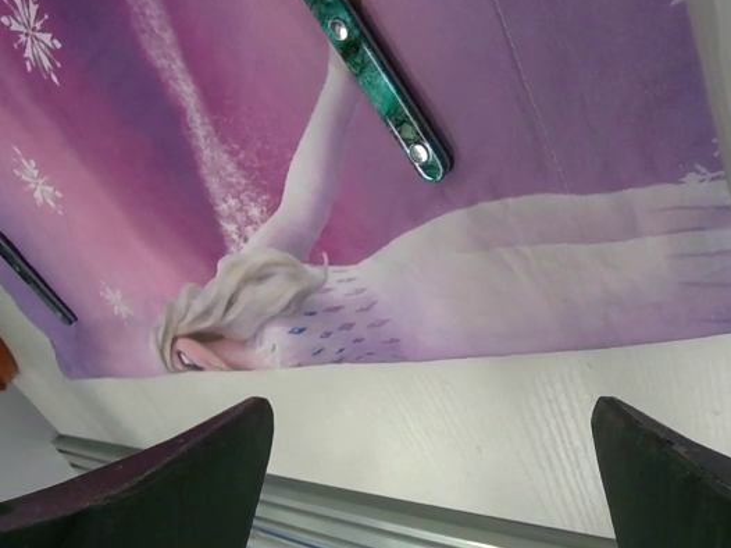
In the left-right direction, how far is the teal handle seen at (368, 59) from the fingers? Reply in plain English.
To be in line with the teal handle seen at (368, 59), the fingertips should slide 2.1cm to the left.
Let me know the depth of the teal handle seen at (368, 59). Reply in plain English.
The image puts the teal handle seen at (368, 59) at a depth of 17.6cm.
